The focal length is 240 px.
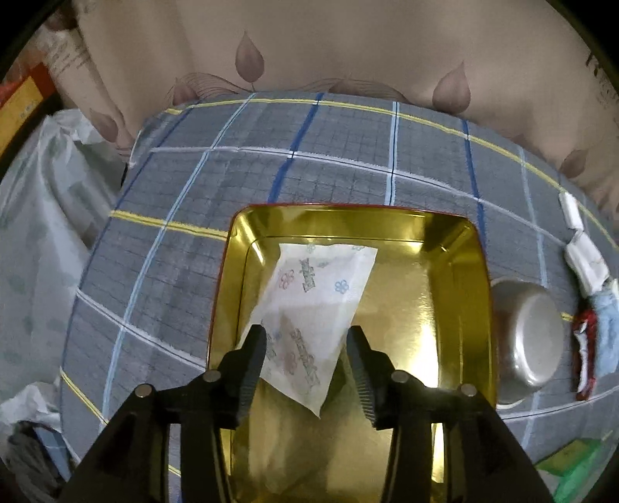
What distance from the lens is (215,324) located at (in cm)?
12.8

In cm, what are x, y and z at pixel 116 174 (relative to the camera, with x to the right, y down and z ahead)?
(-57.6, -28.0, 51.4)

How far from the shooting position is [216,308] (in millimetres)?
129

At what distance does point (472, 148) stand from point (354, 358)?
0.304 metres

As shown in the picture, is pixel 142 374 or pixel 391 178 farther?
pixel 391 178

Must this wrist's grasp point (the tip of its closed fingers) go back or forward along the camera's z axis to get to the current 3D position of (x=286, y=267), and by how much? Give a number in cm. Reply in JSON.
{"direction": "forward", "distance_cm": 4.1}

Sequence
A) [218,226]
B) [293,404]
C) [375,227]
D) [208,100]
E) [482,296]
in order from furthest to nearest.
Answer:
[208,100], [218,226], [375,227], [293,404], [482,296]

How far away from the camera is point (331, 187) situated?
0.211 metres

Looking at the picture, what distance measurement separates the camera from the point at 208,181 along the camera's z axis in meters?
0.226

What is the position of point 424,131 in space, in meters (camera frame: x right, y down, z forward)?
(0.151, -0.170, 0.236)

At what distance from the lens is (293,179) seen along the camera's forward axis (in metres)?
0.217

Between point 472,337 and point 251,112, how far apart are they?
348 millimetres

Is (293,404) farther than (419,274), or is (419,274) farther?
(419,274)

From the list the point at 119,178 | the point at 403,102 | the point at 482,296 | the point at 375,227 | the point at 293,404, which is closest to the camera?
the point at 482,296

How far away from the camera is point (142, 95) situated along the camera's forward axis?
0.790ft

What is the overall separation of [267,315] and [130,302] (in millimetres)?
145

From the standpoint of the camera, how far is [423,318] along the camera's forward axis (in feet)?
0.532

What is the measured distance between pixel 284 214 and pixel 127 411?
14.5 centimetres

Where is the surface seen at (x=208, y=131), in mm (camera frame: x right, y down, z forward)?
(-129, -180, 261)

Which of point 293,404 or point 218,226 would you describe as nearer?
point 293,404

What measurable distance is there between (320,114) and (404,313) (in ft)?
0.816

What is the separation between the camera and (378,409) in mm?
65

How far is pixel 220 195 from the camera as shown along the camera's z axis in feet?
0.715

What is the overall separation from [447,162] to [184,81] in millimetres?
424

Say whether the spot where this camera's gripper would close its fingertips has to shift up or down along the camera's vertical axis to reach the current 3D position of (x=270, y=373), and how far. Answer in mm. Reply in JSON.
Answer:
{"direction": "down", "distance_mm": 38}

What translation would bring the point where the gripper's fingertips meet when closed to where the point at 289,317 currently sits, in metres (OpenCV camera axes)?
(-0.011, 0.000, 0.026)

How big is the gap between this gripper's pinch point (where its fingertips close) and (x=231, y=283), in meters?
0.058
